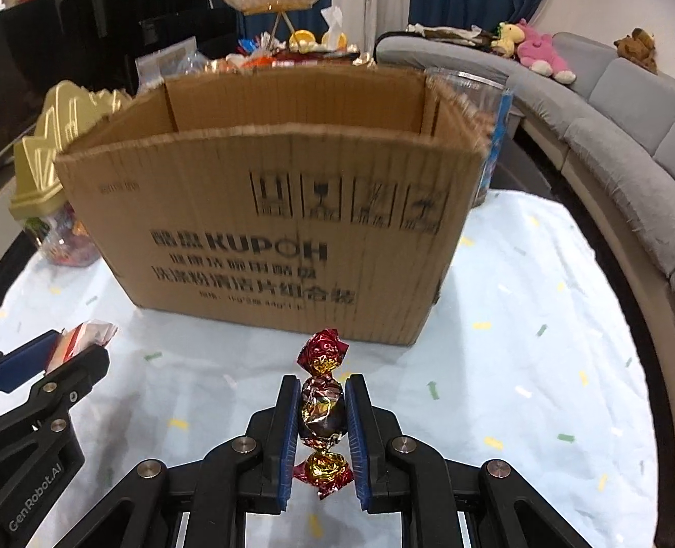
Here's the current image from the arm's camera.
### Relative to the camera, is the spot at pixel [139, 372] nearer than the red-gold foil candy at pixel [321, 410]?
No.

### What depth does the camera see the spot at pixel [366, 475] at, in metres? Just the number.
0.064

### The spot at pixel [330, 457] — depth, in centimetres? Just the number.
9.9

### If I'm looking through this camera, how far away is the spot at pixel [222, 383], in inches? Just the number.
7.6

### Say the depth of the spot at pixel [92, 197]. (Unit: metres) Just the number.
0.139

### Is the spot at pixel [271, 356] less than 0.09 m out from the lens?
No.

